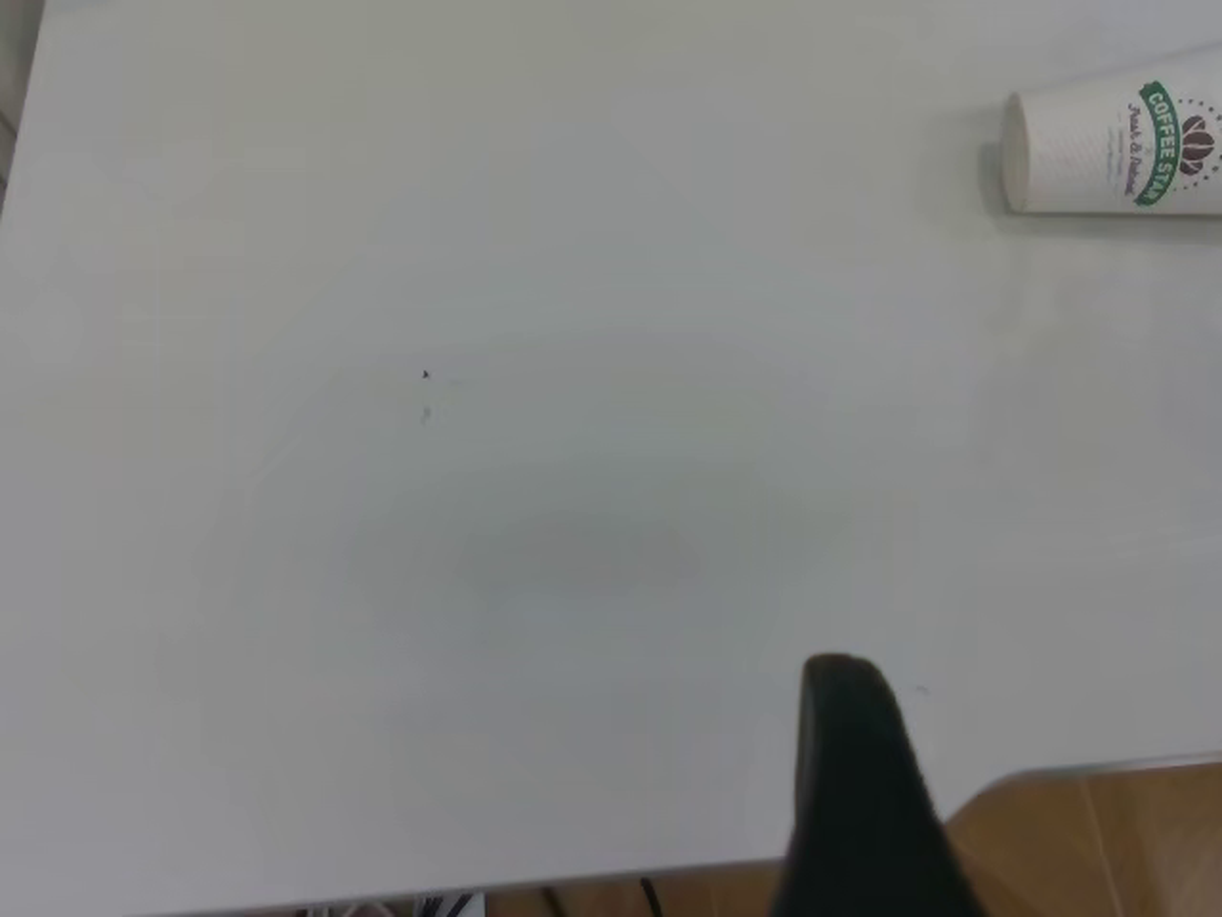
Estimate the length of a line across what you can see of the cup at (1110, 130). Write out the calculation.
Actual size: about 6.4 cm
Edges: (1110, 77), (1110, 214)
Apparent size = 214 - 77 = 137 px
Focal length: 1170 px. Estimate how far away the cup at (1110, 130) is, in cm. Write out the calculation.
Distance from the camera = focal length * actual size / apparent size = 1170 * 6.4 / 137 = 54.7 cm
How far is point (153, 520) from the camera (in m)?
0.519
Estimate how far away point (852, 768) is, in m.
0.101
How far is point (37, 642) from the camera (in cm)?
49.5
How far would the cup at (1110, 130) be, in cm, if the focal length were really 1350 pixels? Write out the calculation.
Distance from the camera = focal length * actual size / apparent size = 1350 * 6.4 / 137 = 63.1 cm
